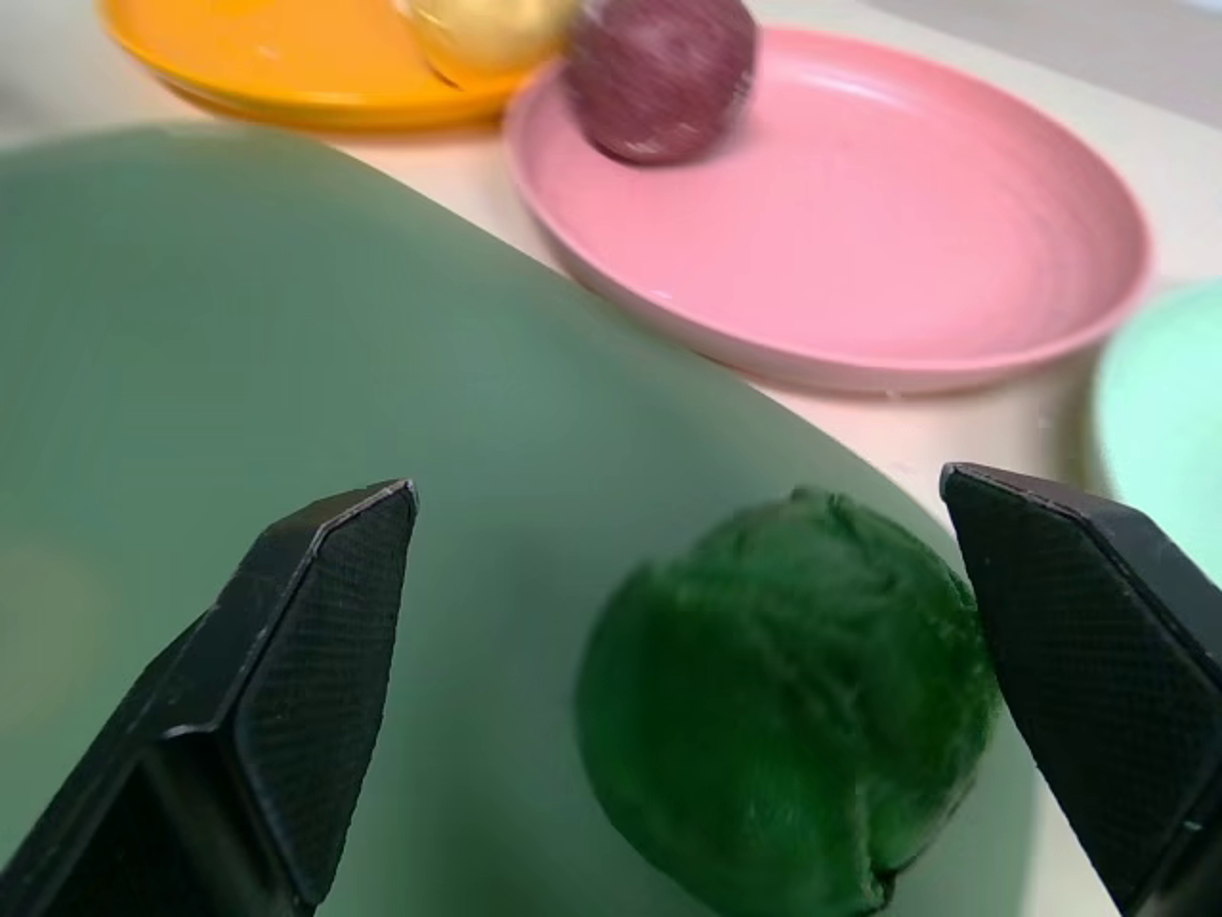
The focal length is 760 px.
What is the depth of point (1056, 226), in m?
0.242
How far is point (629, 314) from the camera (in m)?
0.205
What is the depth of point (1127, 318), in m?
0.195
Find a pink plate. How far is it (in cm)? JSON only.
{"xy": [898, 230], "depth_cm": 24.8}
